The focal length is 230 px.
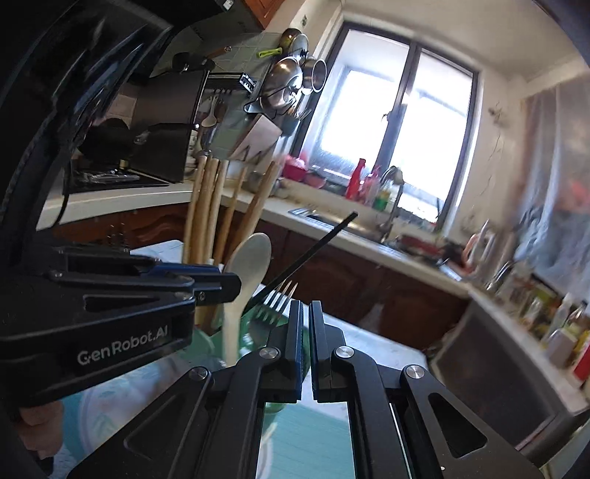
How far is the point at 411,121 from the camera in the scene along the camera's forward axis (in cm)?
163.2

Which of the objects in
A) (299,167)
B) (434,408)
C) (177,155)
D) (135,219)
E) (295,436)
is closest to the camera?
(434,408)

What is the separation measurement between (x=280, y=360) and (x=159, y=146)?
41.71 inches

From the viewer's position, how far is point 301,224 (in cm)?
89.6

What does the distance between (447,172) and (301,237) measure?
162.5cm

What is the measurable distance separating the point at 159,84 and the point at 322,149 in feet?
4.758

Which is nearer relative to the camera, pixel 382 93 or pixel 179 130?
pixel 179 130

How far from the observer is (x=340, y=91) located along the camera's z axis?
5.634ft

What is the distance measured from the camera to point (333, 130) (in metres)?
1.824

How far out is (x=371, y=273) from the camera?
88.9cm

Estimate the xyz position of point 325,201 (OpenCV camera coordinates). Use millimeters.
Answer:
(172, -371, 1642)

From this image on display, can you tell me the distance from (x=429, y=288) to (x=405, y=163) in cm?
131.7

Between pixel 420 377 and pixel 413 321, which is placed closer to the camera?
pixel 420 377

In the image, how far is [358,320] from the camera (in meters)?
0.947

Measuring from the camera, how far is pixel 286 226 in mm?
906

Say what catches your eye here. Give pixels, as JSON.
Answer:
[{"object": "fork", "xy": [277, 299]}, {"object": "white spoon", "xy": [247, 265]}]

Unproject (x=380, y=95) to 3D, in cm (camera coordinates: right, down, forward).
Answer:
(72.7, -144.7, 165.5)

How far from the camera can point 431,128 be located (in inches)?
62.72
